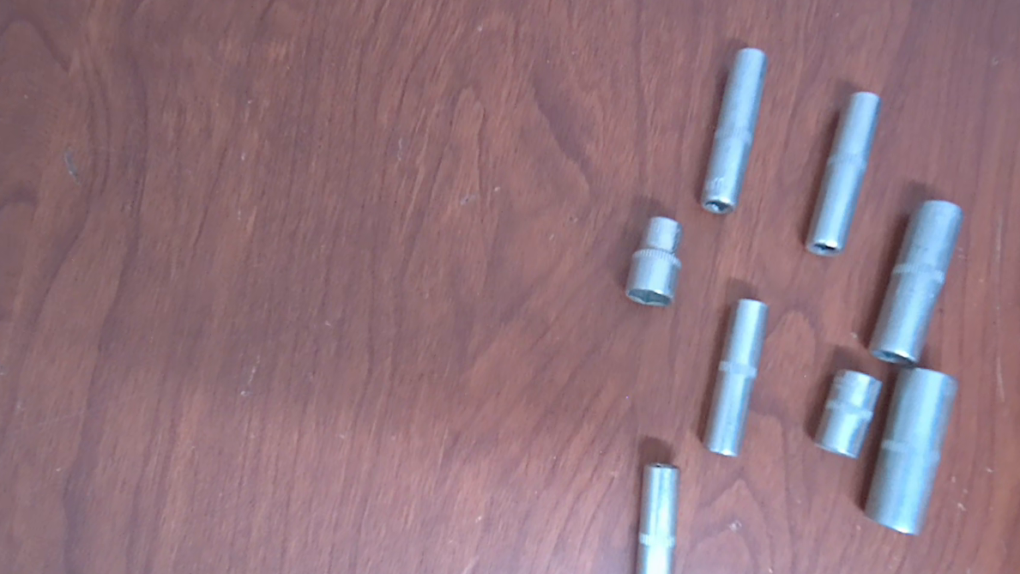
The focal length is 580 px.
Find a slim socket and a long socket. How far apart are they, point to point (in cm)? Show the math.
Slim socket: at (932, 229), depth ≈ 18.4 cm
Long socket: at (739, 369), depth ≈ 18.3 cm
Gap across the image ≈ 7.5 cm
Depth gap = 18.4 - 18.3 = 0.1 cm
Distance = sqrt(gap across the image^2 + depth gap^2) = sqrt(7.5^2 + 0.1^2) = 7.5 cm
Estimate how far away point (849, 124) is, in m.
0.185
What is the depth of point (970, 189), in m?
0.197
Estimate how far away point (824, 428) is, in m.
0.186
